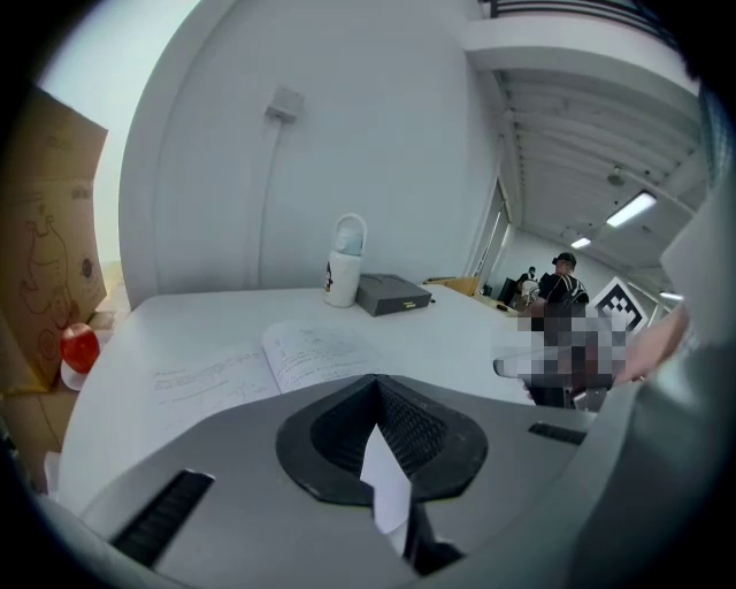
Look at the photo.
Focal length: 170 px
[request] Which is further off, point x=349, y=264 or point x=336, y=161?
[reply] point x=336, y=161
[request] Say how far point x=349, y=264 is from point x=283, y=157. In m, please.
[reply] 0.353
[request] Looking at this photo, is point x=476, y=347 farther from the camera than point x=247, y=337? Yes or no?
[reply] yes
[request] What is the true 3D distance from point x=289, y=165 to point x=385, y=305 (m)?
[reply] 0.464
